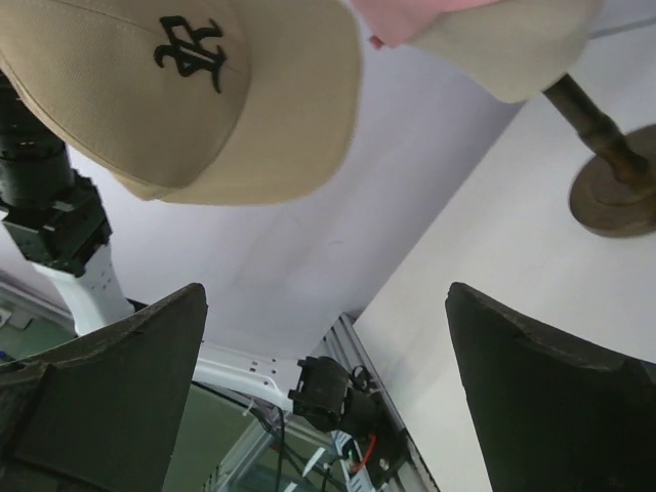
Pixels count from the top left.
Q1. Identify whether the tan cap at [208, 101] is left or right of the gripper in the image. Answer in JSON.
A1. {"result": "left"}

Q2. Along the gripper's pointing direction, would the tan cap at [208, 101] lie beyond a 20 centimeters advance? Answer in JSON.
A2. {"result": false}

